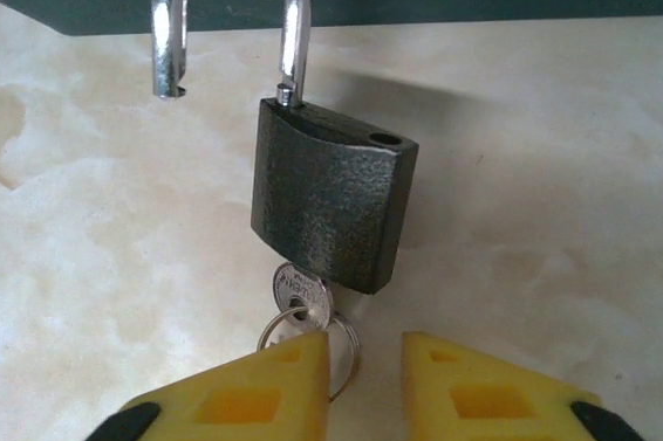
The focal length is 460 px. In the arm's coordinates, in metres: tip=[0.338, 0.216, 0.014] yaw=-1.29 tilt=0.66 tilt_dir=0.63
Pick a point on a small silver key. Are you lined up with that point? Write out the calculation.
Small silver key: at (296, 288)
Going straight down, the gripper lands at: (371, 351)
Offset right in the picture ≈ -0.016 m
Offset up in the picture ≈ 0.013 m
Picture right, in the arm's axes = (cos(yaw), sin(yaw)) = (cos(-1.29), sin(-1.29)) = (0.277, -0.961)
Picture up, in the arm's axes = (-sin(yaw), cos(yaw)) = (0.961, 0.277)
Move = offset right × picture right + offset up × picture up = -0.016 × (0.277, -0.961) + 0.013 × (0.961, 0.277) = (0.008, 0.019) m
New position = tip + move = (0.338, 0.216) + (0.008, 0.019) = (0.346, 0.235) m
Distance to move = √(0.008² + 0.019²) = 0.021 m
Lined up (within 0.02 m)? 0.021 ≥ 0.02, so no
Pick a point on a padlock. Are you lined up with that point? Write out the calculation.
Padlock: at (333, 173)
Going straight down, the gripper lands at: (371, 351)
Offset right in the picture ≈ 0.001 m
Offset up in the picture ≈ 0.033 m
Picture right, in the arm's axes = (cos(yaw), sin(yaw)) = (cos(-1.29), sin(-1.29)) = (0.277, -0.961)
Picture up, in the arm's axes = (-sin(yaw), cos(yaw)) = (0.961, 0.277)
Move = offset right × picture right + offset up × picture up = 0.001 × (0.277, -0.961) + 0.033 × (0.961, 0.277) = (0.032, 0.008) m
New position = tip + move = (0.338, 0.216) + (0.032, 0.008) = (0.370, 0.224) m
Distance to move = √(0.032² + 0.008²) = 0.033 m
Lined up (within 0.02 m)? 0.033 ≥ 0.02, so no
